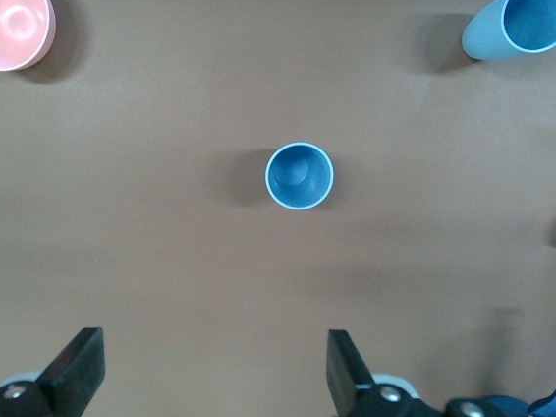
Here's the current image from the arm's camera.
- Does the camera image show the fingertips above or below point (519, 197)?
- below
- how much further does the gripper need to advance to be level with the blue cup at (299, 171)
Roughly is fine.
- around 0.38 m
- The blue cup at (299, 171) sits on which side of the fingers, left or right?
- right
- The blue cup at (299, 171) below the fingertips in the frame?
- no
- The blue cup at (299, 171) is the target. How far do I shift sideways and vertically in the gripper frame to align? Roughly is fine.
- 0.09 m to the right, 0.06 m up
